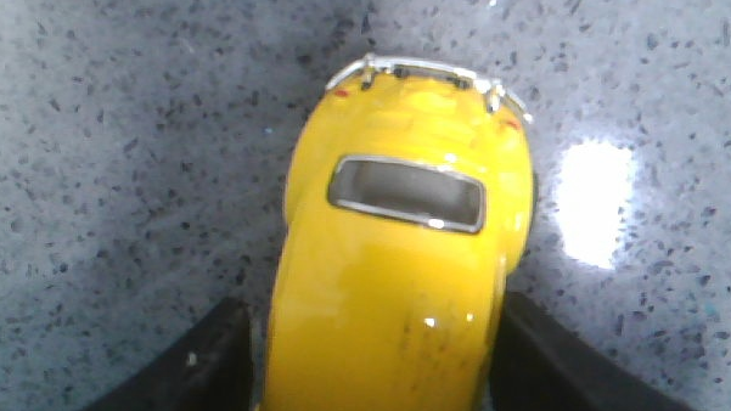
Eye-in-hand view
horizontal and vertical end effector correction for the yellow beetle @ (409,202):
right 0.007m, up 0.037m
